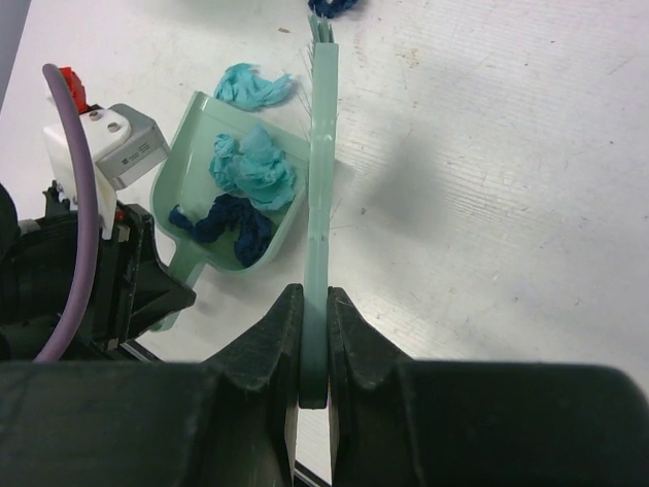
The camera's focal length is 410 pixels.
For the point at [583, 262] versus the point at [42, 116], the deeper object is the point at [42, 116].
distance from the point at [444, 329] to the point at [467, 164] is roughly thirteen centimetres
When the point at [444, 329] and the point at [240, 65] are compared by distance to the camera, the closer is the point at [444, 329].
The image puts the point at [511, 252] at a depth of twenty-nine centimetres.
